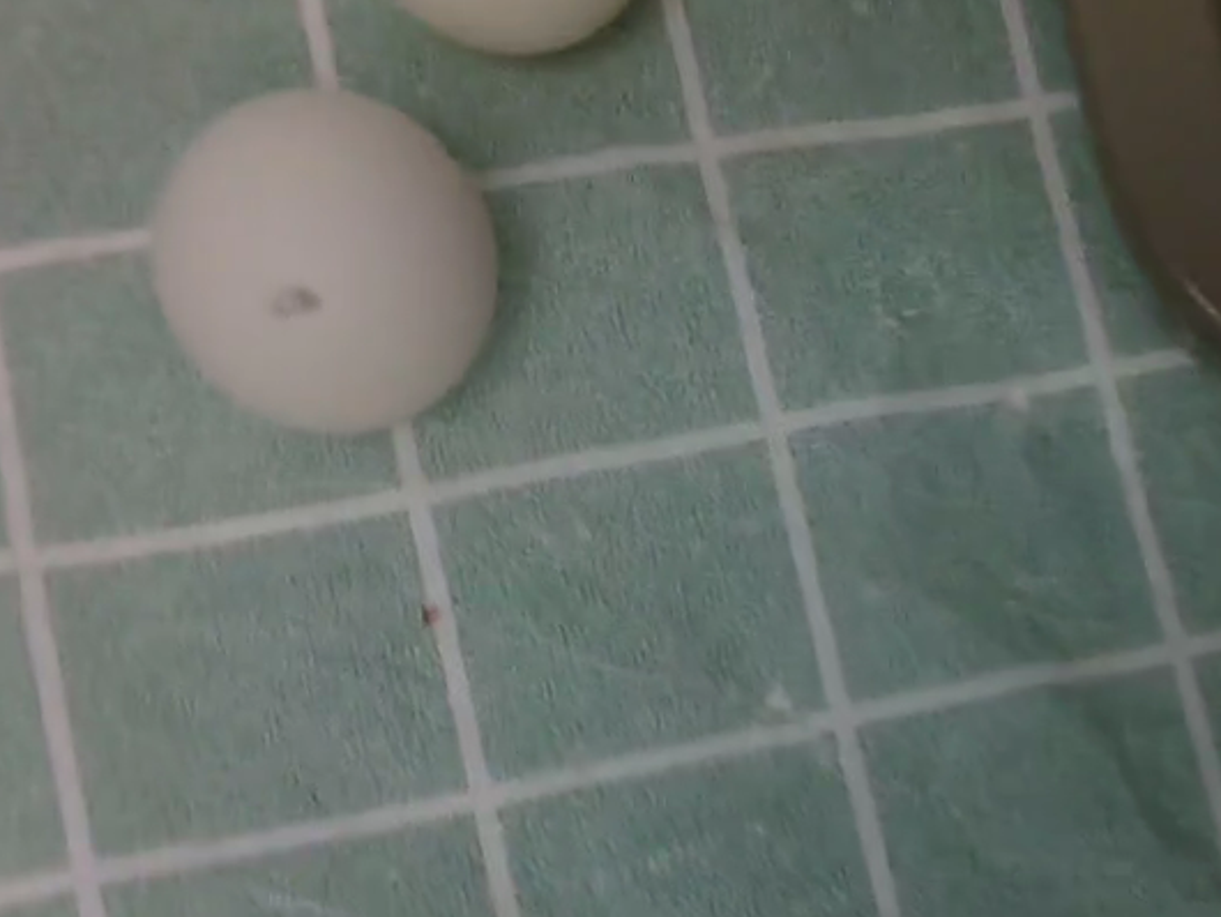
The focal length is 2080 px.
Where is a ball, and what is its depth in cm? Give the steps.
Position in the image: (321, 222)
Edge pixels: (207, 380), (441, 145)
Size in pixels = sqrt((441 - 207)^2 + (380 - 145)^2) = 332 px
Physical size ≈ 3.9 cm
Distance from the camera = focal length * physical size / size in pixels = 2080 * 3.9 / 332 = 24.4 cm
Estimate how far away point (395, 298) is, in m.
0.241
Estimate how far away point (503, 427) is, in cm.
27.3
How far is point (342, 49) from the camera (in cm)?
27.9
